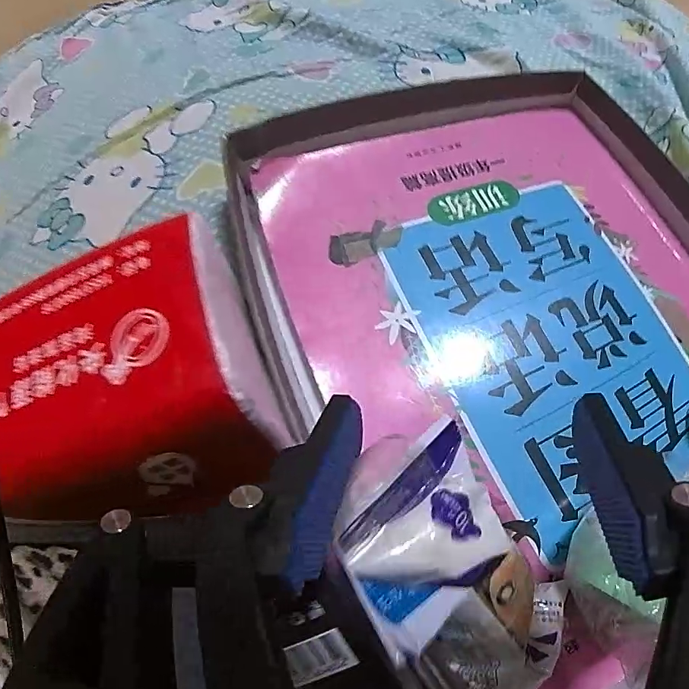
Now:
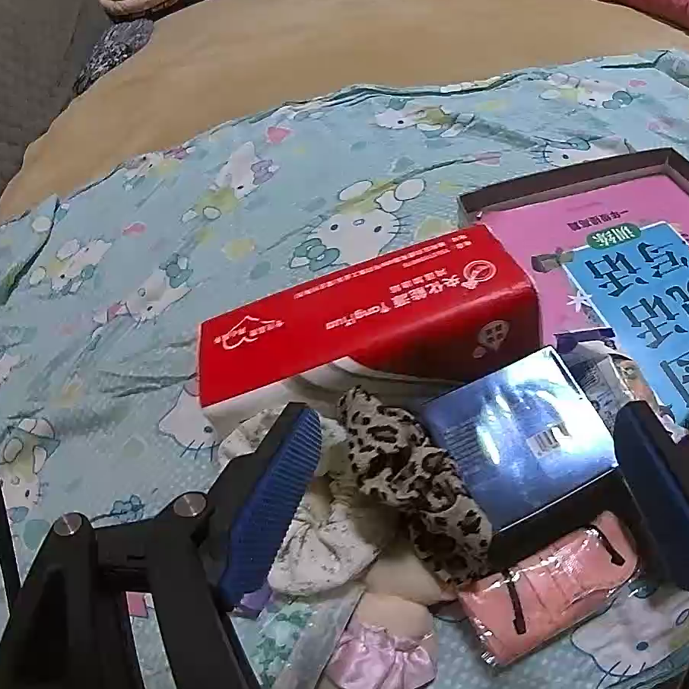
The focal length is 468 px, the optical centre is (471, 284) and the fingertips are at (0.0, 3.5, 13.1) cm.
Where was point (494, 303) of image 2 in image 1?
[144, 424]
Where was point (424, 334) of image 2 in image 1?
[34, 476]
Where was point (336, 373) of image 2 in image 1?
out of view
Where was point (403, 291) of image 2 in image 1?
[28, 372]
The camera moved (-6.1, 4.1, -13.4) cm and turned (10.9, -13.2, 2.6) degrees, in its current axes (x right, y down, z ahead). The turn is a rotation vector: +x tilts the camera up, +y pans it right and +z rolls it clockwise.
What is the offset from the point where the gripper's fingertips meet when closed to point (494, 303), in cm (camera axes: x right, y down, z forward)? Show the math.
Same point in image 1: (144, 424)
Lens distortion: too large to triangulate
Depth by eye: about 22.3 cm
Right of the camera = (x - centre x) * depth / focal length = (494 - 471) * 22.3 / 468 = 1.1 cm
Down from the camera = (y - centre y) * depth / focal length = (303 - 284) * 22.3 / 468 = 0.9 cm
Offset = (right, down, depth) - fingertips = (1.1, 0.9, 22.3) - (0.0, 3.5, 13.1) = (1.1, -2.6, 9.2) cm
Between the fingers? no
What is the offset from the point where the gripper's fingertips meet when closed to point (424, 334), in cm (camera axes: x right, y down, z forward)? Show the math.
Same point in image 1: (34, 476)
Lens distortion: too large to triangulate
Depth by eye: about 21.6 cm
Right of the camera = (x - centre x) * depth / focal length = (424 - 471) * 21.6 / 468 = -2.2 cm
Down from the camera = (y - centre y) * depth / focal length = (334 - 284) * 21.6 / 468 = 2.3 cm
Offset = (right, down, depth) - fingertips = (-2.2, 2.3, 21.6) - (0.0, 3.5, 13.1) = (-2.2, -1.2, 8.5) cm
Between the fingers? no
